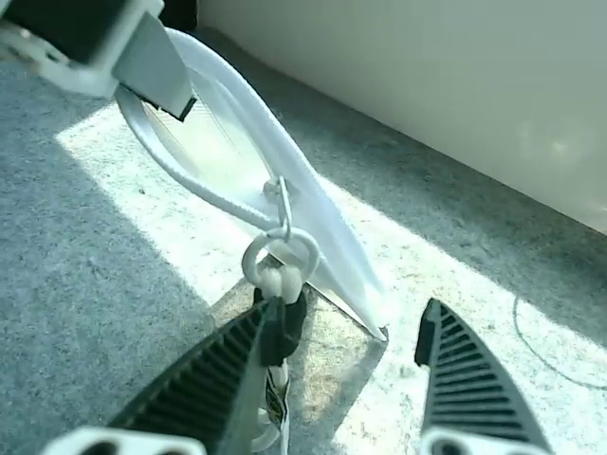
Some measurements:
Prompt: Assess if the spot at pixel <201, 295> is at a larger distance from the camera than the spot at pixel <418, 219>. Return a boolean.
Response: False

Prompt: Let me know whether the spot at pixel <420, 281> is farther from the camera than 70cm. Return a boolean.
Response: False

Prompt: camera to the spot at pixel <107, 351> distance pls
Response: Around 27.0cm

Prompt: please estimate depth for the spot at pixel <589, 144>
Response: Around 41.5cm

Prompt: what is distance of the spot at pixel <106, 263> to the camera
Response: Around 32.2cm

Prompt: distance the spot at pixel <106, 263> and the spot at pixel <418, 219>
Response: Around 27.6cm

